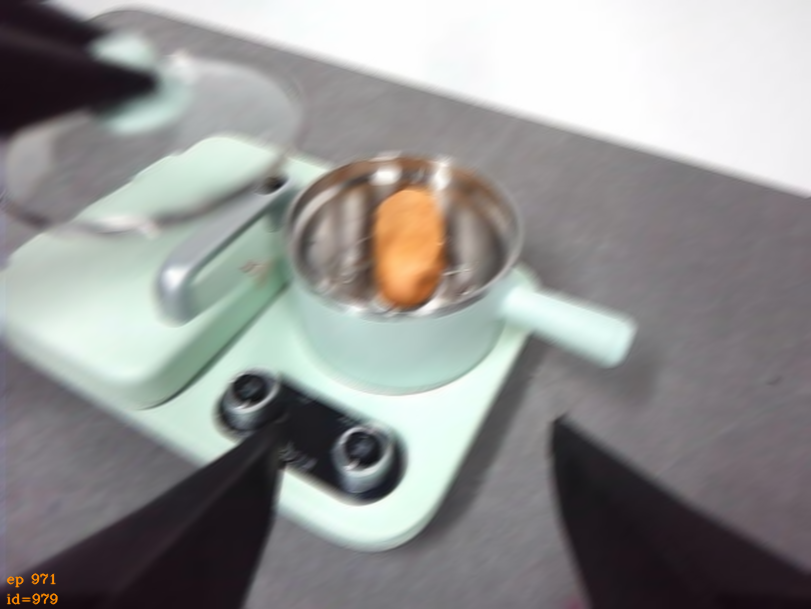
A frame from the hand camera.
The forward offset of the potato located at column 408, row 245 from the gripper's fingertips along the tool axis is 0.25 meters.
